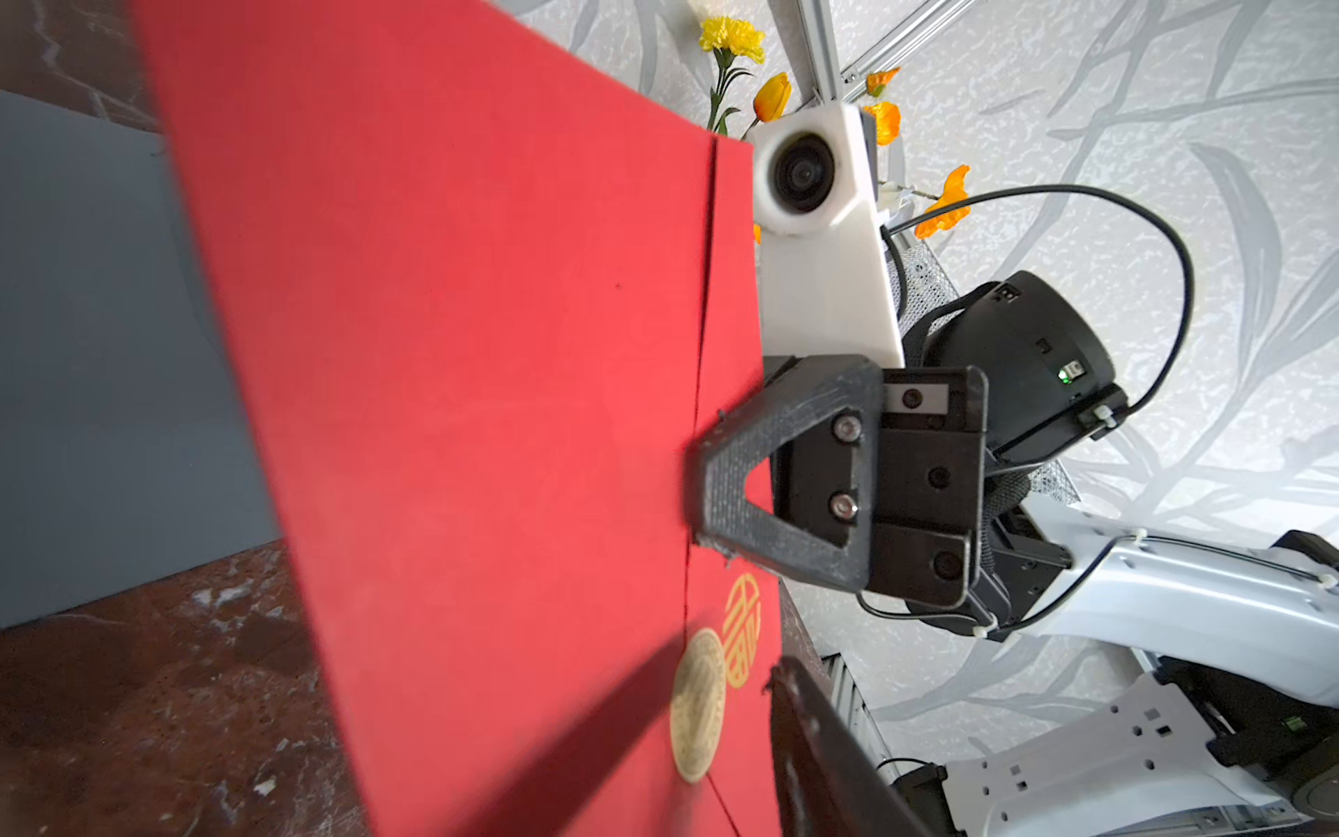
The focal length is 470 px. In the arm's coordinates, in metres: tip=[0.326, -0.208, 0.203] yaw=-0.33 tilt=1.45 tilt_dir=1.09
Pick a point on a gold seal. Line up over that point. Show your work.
Gold seal: pixel (699, 678)
Where the gripper would land: (666, 681)
Offset right in the image ≈ 0.004 m
Offset up in the image ≈ 0.000 m
Image right, in the arm's axes = (cos(yaw), sin(yaw)) = (cos(-0.33), sin(-0.33)) = (0.946, -0.324)
Image up, in the arm's axes = (-sin(yaw), cos(yaw)) = (0.324, 0.946)
Move = offset right * image right + offset up * image up = 0.004 * (0.946, -0.324) + 0.000 * (0.324, 0.946) = (0.004, -0.001) m
Goal = tip + move = (0.326, -0.208) + (0.004, -0.001) = (0.330, -0.209) m
Distance to move = sqrt(0.004^2 + (-0.001)^2) = 0.004 m
Lined up already (within 0.02 m)? 0.004 < 0.02, so yes
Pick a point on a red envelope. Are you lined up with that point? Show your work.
Red envelope: pixel (476, 242)
Where the gripper would land: (666, 681)
Offset right in the image ≈ -0.076 m
Offset up in the image ≈ 0.005 m
Image right, in the arm's axes = (cos(yaw), sin(yaw)) = (cos(-0.33), sin(-0.33)) = (0.946, -0.324)
Image up, in the arm's axes = (-sin(yaw), cos(yaw)) = (0.324, 0.946)
Move = offset right * image right + offset up * image up = -0.076 * (0.946, -0.324) + 0.005 * (0.324, 0.946) = (-0.070, 0.029) m
Goal = tip + move = (0.326, -0.208) + (-0.070, 0.029) = (0.256, -0.179) m
Distance to move = sqrt((-0.070)^2 + 0.029^2) = 0.076 m
Lined up (within 0.02 m)? 0.076 >= 0.02, so no
